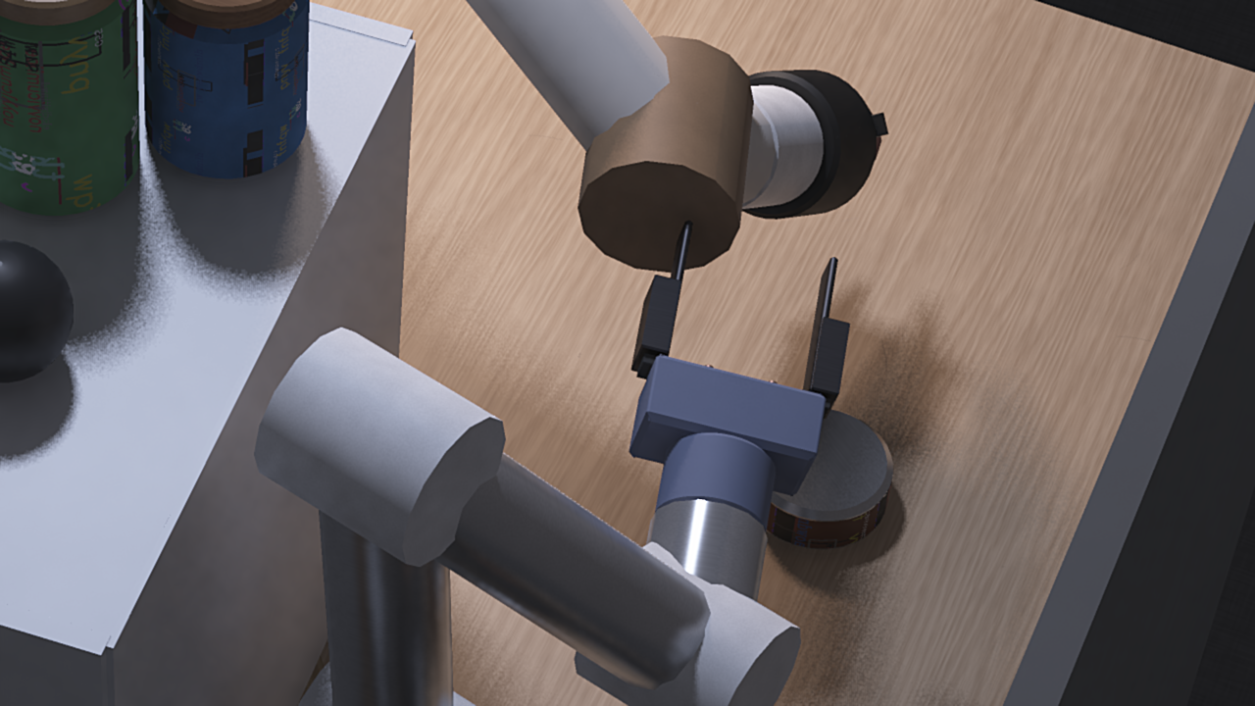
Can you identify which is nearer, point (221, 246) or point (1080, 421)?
point (221, 246)

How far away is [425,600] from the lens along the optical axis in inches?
75.38

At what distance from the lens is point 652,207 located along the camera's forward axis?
2.153 meters

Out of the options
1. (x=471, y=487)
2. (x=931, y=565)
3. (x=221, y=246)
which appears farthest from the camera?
(x=931, y=565)

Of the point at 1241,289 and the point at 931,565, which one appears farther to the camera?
the point at 931,565

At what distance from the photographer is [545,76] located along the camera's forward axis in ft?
7.110

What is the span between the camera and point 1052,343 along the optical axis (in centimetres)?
247.9

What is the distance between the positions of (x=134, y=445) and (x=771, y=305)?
0.673 meters

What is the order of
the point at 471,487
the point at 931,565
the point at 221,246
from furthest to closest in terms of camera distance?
the point at 931,565 > the point at 221,246 > the point at 471,487

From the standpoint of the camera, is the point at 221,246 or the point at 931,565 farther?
the point at 931,565

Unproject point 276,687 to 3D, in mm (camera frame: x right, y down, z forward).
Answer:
(-188, 180, 2192)

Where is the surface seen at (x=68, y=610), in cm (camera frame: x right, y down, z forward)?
(-25.1, 11.5, 182.7)

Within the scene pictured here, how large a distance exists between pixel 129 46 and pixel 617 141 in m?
0.321

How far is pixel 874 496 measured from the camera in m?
2.346

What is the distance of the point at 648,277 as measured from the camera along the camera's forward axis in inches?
97.97

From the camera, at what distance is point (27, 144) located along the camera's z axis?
193.6 centimetres

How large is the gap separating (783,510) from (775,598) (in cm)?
5.1

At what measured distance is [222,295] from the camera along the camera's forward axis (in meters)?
1.956

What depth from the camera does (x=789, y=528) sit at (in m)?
2.347

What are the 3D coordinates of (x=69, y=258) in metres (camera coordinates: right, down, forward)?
(-0.269, -0.046, 1.964)

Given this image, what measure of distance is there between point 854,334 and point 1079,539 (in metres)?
0.821

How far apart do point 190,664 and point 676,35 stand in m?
0.781

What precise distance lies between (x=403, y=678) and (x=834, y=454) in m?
0.474
